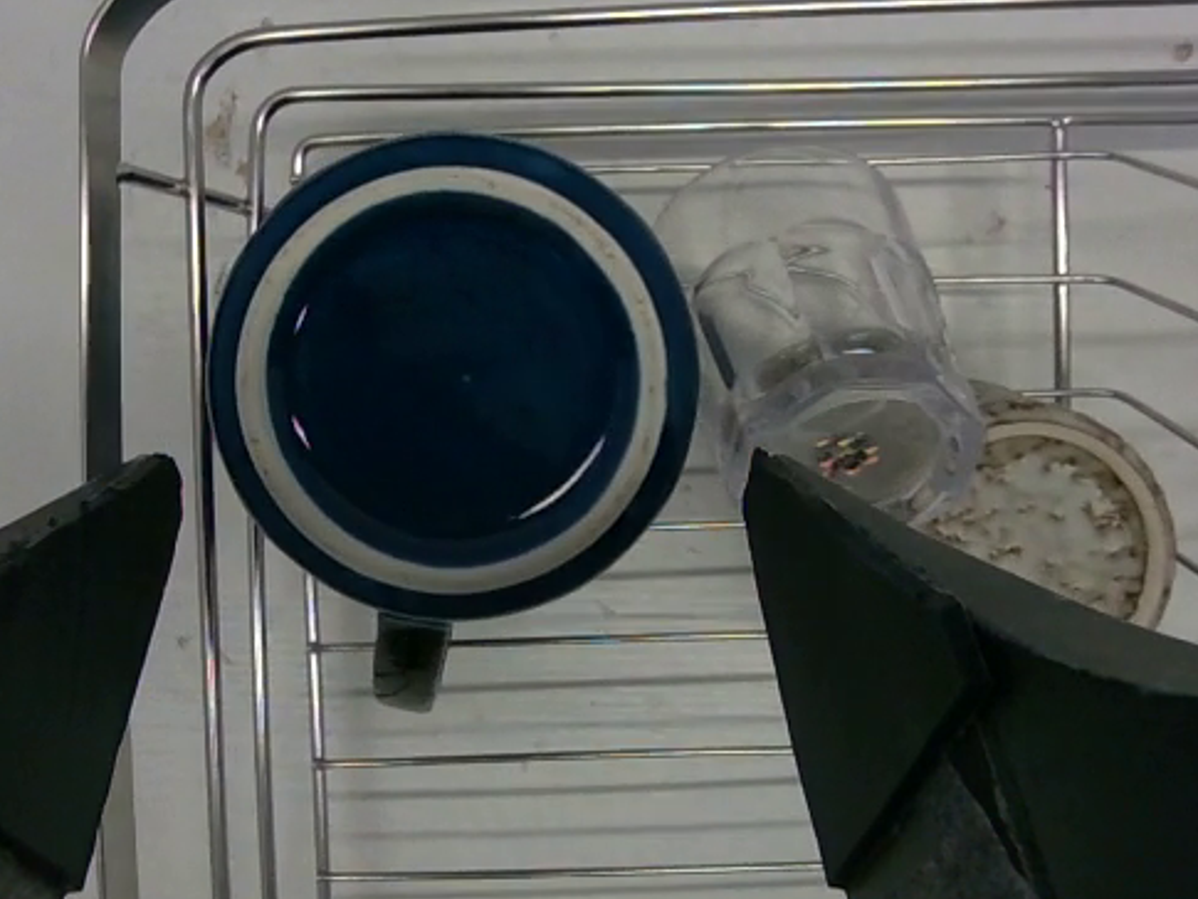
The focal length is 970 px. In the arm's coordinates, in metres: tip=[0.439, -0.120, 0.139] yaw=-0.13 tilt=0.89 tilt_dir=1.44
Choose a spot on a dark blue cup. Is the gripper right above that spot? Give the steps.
Dark blue cup: pixel (455, 374)
Going straight down, the gripper lands at: (456, 521)
Gap right in the picture ~ 0.000 m
Gap up in the picture ~ 0.024 m
Picture right, in the arm's axes = (cos(yaw), sin(yaw)) = (cos(-0.13), sin(-0.13)) = (0.992, -0.130)
Picture up, in the arm's axes = (-sin(yaw), cos(yaw)) = (0.130, 0.992)
Move = gap right * picture right + gap up * picture up = 0.000 * (0.992, -0.130) + 0.024 * (0.130, 0.992) = (0.003, 0.024) m
New position = tip + move = (0.439, -0.120) + (0.003, 0.024) = (0.442, -0.096) m
Distance to move = sqrt(0.003**2 + 0.024**2) = 0.024 m
Lined up (within 0.02 m)? 0.024 >= 0.02, so no
